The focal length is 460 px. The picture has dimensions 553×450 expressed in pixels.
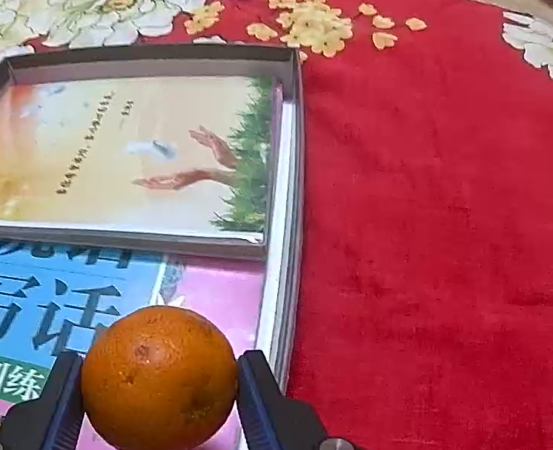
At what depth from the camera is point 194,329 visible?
0.357 ft

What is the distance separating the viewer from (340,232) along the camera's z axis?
0.725 feet

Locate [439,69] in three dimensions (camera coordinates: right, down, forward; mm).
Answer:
(121, -108, 298)

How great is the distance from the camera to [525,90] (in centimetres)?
28.7

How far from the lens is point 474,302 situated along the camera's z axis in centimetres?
19.5

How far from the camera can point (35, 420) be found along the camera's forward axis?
78 mm

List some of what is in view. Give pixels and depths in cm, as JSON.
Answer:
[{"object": "orange", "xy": [160, 378], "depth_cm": 9.7}, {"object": "red flowered blanket", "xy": [465, 246], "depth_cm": 21.3}]

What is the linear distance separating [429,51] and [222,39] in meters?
0.159

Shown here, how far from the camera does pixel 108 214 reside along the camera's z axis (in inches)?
8.48

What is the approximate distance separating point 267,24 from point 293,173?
0.179 m

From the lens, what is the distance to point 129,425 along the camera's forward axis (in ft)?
0.317

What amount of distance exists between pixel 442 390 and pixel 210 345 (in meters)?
0.114

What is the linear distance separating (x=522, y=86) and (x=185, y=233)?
265 millimetres

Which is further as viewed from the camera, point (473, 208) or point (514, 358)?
point (473, 208)

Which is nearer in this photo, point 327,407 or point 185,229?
point 327,407

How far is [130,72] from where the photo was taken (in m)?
0.296

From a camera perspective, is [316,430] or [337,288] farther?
[337,288]

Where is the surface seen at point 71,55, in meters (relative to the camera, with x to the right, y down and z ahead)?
(-0.144, -0.128, 0.294)
